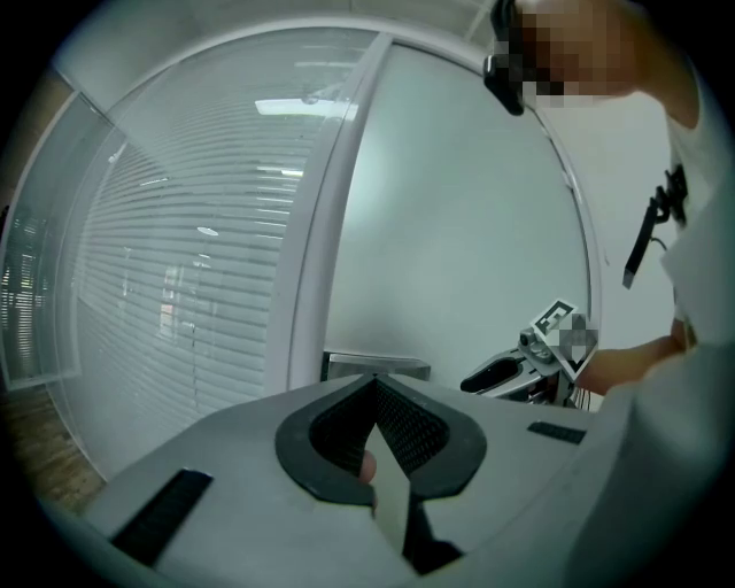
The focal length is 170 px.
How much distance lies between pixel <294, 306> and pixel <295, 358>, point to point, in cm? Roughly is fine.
8 centimetres
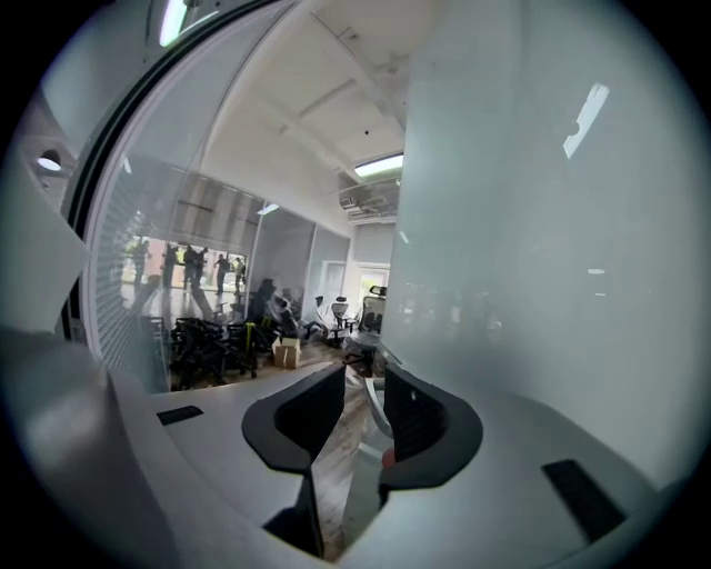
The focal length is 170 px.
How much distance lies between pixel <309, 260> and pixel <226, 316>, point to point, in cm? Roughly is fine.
175 centimetres
